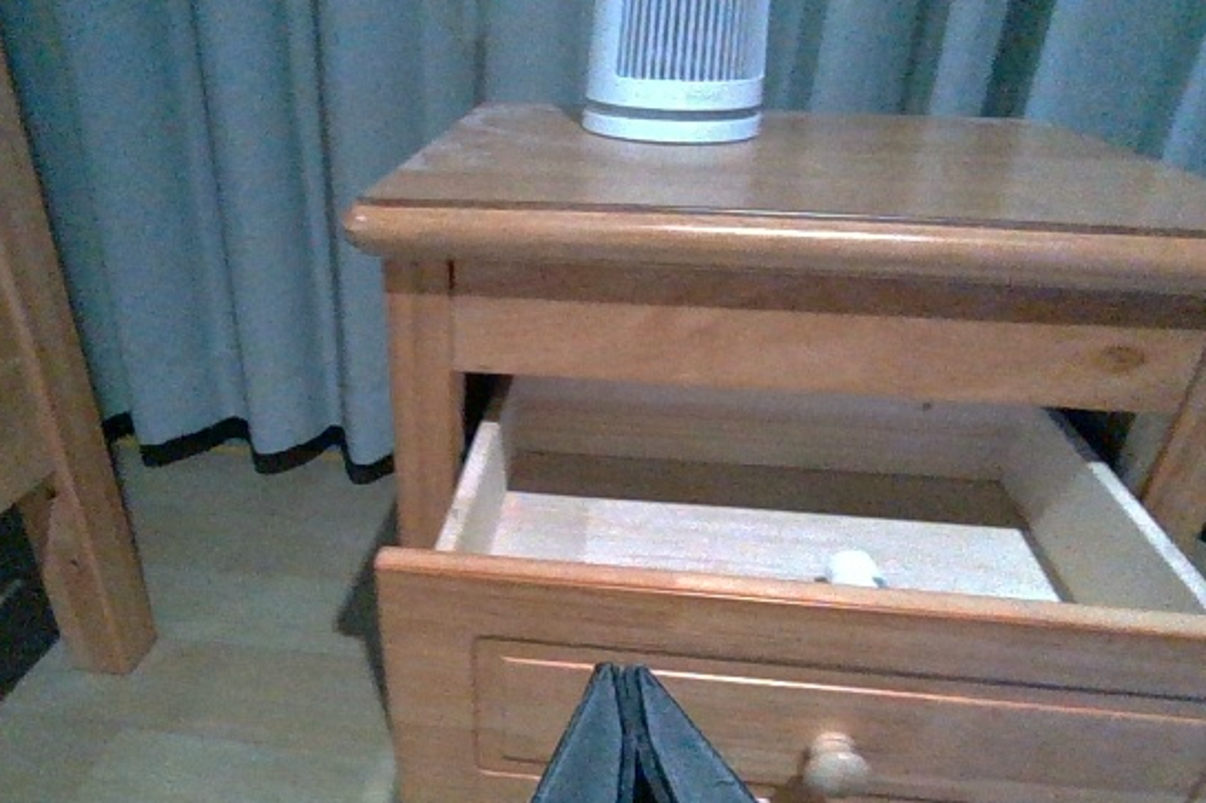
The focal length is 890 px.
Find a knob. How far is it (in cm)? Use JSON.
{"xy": [837, 775], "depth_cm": 35.8}
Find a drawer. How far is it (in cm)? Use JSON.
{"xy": [1034, 689], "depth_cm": 34.1}
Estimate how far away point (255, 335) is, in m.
1.112
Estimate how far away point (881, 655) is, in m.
0.341
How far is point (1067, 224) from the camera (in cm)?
40.9
